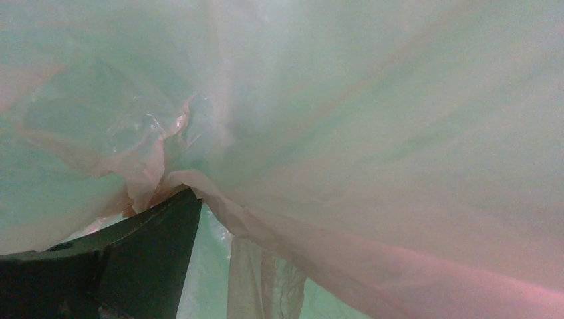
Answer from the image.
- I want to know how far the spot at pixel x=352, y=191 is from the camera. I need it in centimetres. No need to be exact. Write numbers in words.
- Fourteen centimetres.
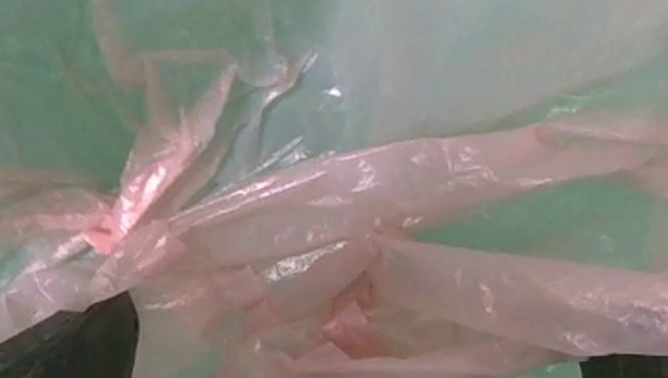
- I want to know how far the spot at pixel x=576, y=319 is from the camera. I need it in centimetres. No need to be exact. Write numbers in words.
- Fourteen centimetres.
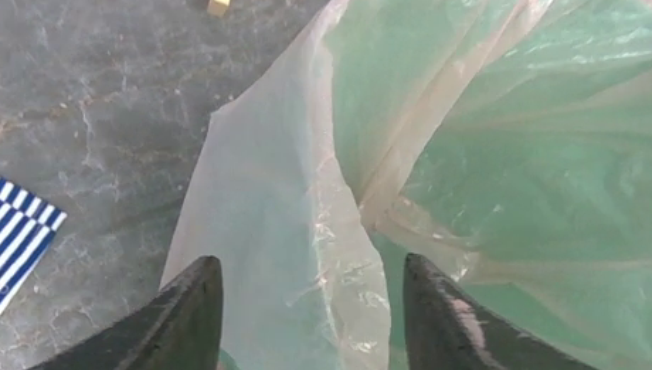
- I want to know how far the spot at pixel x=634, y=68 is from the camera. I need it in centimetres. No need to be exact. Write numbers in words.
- Twenty-nine centimetres.
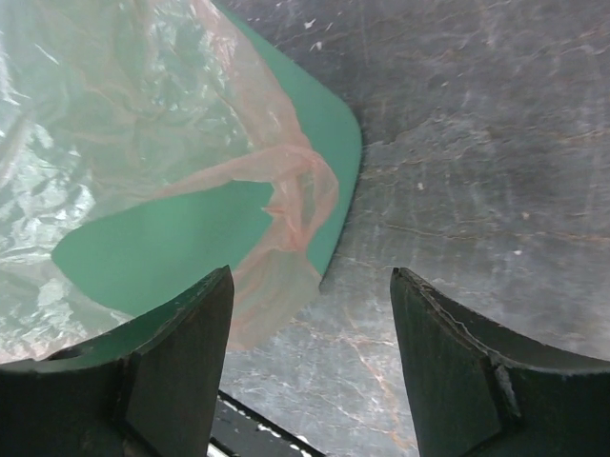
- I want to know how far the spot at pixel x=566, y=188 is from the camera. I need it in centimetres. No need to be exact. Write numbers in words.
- Twenty-five centimetres.
